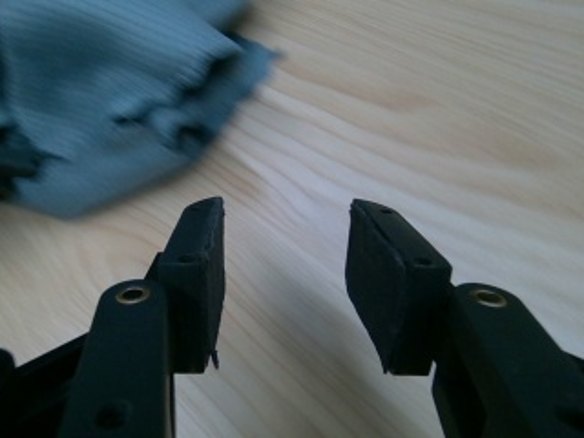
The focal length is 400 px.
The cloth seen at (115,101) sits 142 millimetres from the camera.
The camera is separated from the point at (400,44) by 185 millimetres.
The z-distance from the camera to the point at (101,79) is 143 millimetres.
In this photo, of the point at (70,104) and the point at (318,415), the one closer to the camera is the point at (318,415).
